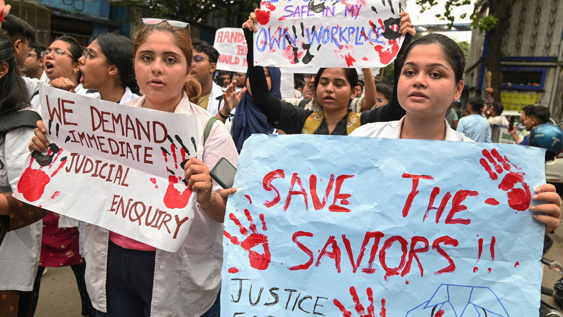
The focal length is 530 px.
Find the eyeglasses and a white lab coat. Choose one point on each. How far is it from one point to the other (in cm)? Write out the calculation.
Eyeglasses: at (161, 20), depth: about 147.7 cm
White lab coat: at (195, 254), depth: about 143.0 cm
Gap in the image plane: about 65.6 cm
Depth gap = 147.7 - 143.0 = 4.7 cm
Distance = sqrt(gap in the image plane^2 + depth gap^2) = sqrt(65.6^2 + 4.7^2) = 65.8 cm
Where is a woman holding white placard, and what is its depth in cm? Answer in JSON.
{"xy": [202, 246], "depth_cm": 143.6}
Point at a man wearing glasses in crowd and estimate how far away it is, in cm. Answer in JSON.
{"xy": [206, 75], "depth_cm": 282.4}
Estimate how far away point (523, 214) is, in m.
1.161
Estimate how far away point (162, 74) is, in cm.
141.7
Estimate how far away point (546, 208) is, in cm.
114.1
